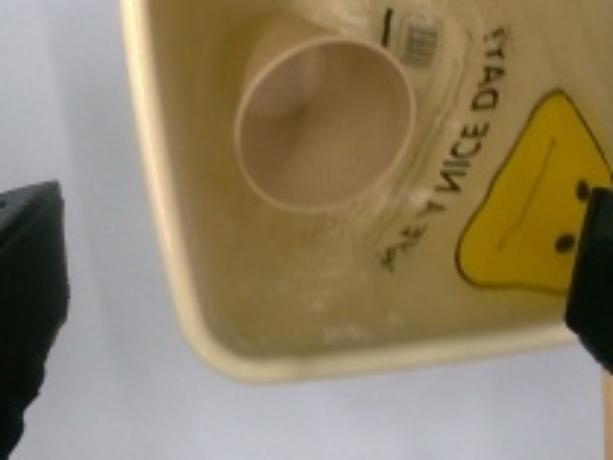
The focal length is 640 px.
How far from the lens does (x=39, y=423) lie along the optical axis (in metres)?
0.361

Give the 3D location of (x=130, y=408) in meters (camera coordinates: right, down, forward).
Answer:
(-0.102, 0.103, 0.366)

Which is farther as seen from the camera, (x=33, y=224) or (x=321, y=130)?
(x=321, y=130)

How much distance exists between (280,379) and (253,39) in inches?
5.89

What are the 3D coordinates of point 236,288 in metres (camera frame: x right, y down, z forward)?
(-0.026, 0.021, 0.229)

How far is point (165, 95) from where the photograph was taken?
7.43 inches

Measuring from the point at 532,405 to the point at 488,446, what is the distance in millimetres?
36

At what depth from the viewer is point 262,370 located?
0.208 m

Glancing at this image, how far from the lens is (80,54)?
311mm

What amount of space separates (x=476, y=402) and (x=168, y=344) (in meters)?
0.183

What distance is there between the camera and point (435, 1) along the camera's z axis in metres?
0.314

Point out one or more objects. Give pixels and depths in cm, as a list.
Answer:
- bin (165, 235): 19.2 cm

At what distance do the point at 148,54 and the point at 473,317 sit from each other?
0.138m

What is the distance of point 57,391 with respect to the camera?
14.07 inches

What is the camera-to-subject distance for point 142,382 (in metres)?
0.362

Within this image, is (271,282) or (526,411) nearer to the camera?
(271,282)

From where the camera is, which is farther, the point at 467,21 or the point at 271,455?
the point at 271,455

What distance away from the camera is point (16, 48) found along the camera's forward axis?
306mm
